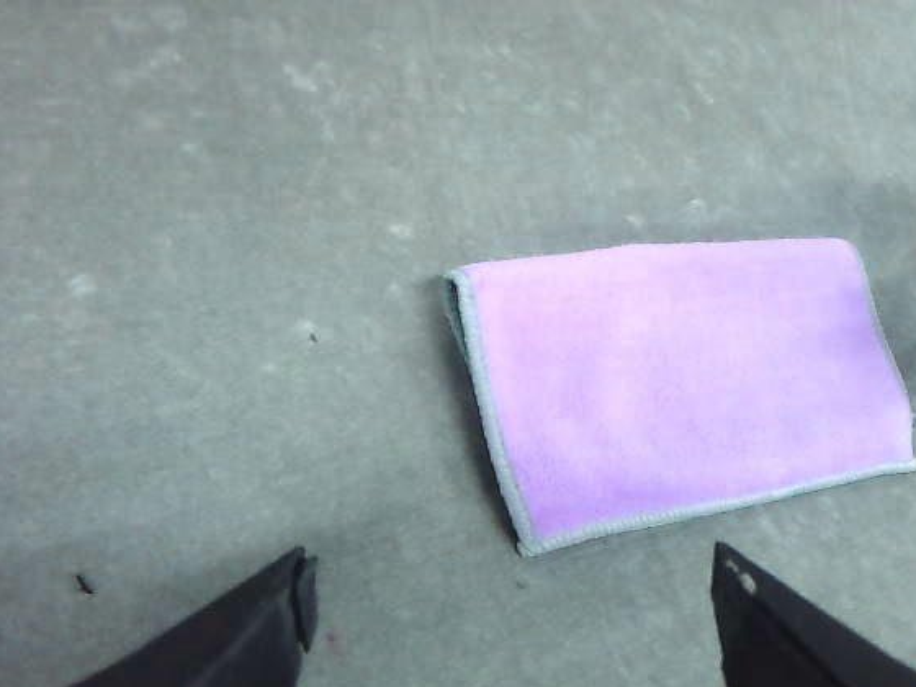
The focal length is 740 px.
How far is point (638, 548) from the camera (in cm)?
29.8
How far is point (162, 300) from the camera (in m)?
0.276
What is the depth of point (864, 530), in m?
0.344
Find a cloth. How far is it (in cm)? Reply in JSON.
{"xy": [660, 383], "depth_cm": 32.9}
